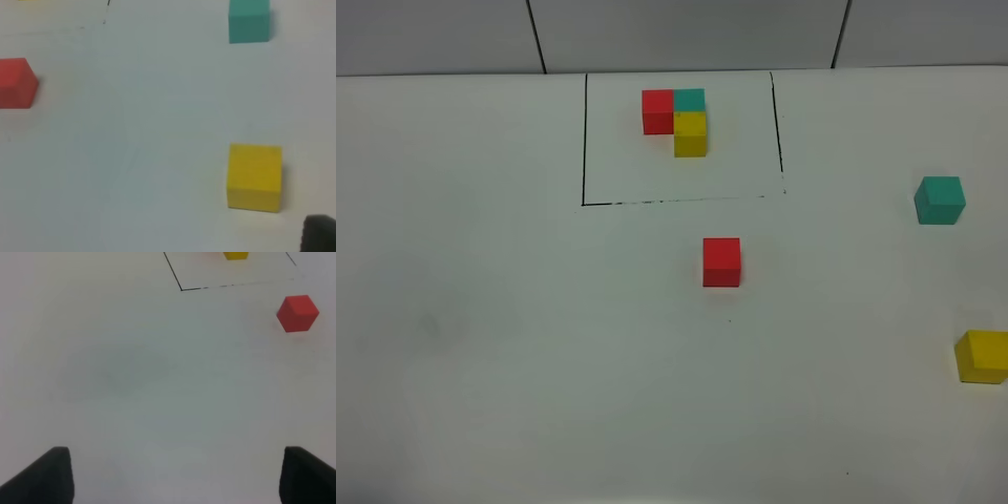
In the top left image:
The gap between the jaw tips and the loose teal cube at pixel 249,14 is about 380 millimetres.
